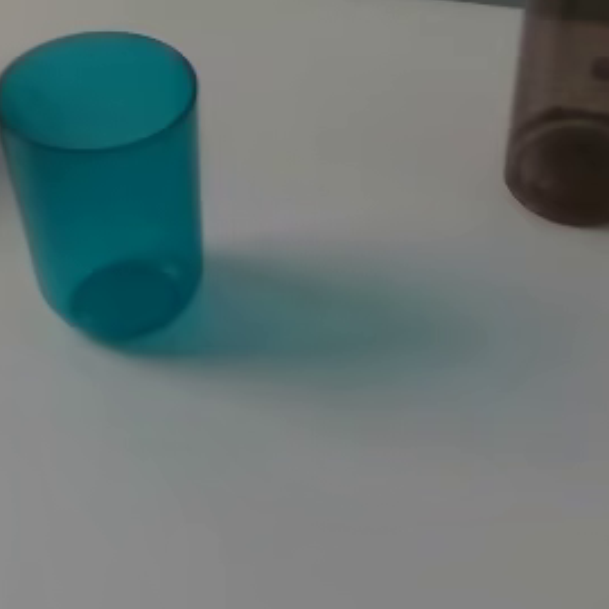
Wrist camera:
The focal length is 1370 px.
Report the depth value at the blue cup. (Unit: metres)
0.479 metres
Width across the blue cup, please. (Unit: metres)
0.060 metres
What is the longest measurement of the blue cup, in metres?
0.104 metres
